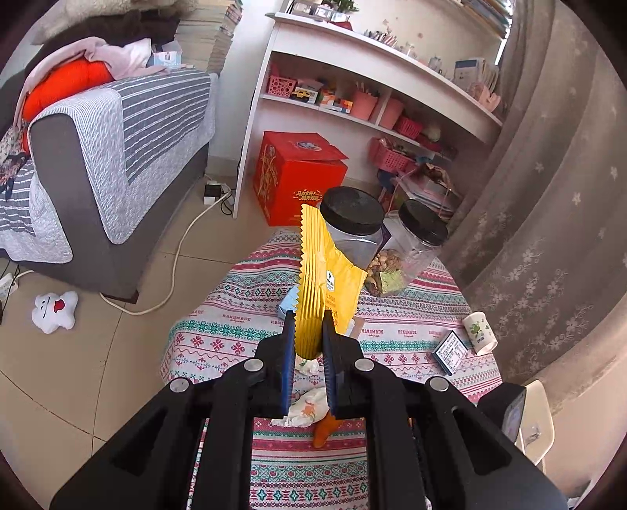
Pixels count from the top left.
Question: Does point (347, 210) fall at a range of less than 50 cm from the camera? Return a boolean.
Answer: True

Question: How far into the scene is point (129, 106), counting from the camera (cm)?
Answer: Estimated at 28.5 cm.

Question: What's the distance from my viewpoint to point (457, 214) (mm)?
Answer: Roughly 836 mm.

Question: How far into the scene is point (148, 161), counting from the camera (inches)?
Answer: Close to 17.2 in.

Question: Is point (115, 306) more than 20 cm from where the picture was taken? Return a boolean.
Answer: True

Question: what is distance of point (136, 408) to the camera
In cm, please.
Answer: Looks like 35.3 cm.

